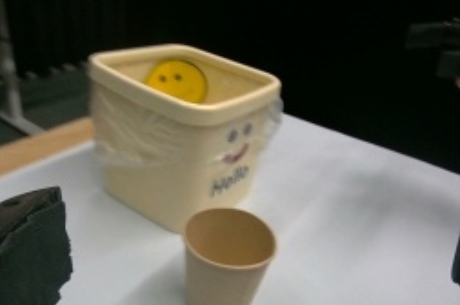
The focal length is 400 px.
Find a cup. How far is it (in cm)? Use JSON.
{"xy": [230, 240], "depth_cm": 34.6}
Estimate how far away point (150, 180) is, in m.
0.407
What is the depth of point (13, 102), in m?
1.839
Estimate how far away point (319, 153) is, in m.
0.632
